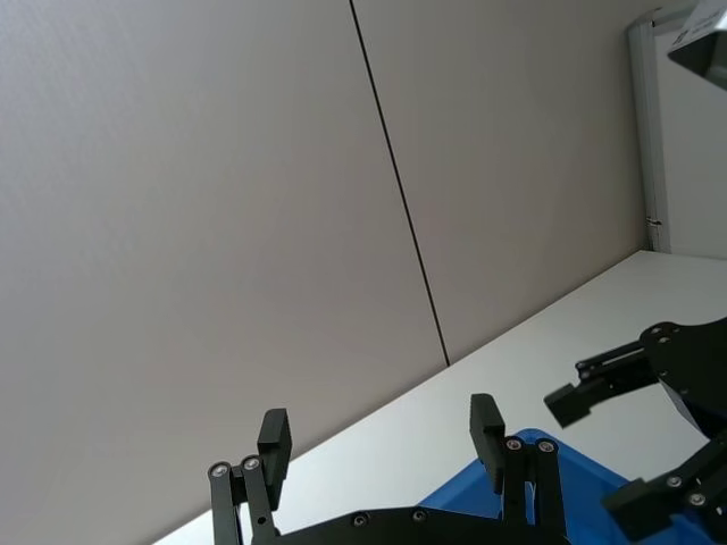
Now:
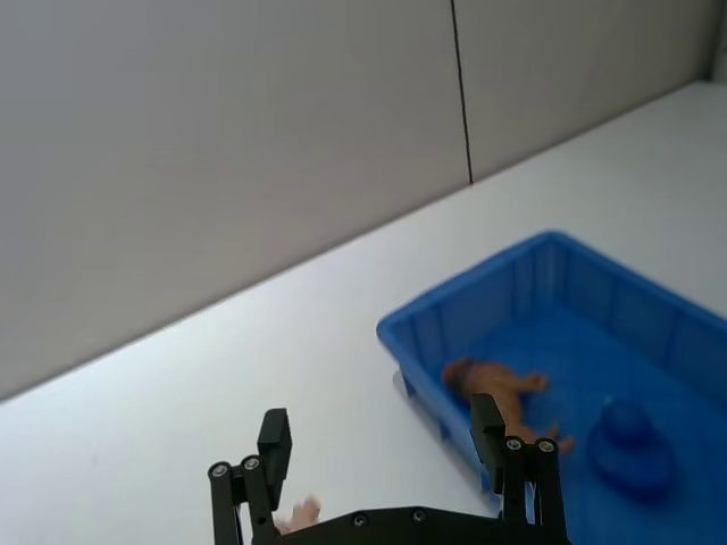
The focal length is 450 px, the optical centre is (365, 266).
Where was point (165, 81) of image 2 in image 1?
[142, 302]
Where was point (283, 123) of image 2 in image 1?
[257, 328]
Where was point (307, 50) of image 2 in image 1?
[278, 263]
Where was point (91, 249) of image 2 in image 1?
[48, 478]
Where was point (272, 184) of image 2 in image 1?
[246, 388]
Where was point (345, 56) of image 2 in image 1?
[314, 264]
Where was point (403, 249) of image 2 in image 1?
[384, 445]
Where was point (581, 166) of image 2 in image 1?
[551, 340]
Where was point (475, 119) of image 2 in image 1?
[443, 305]
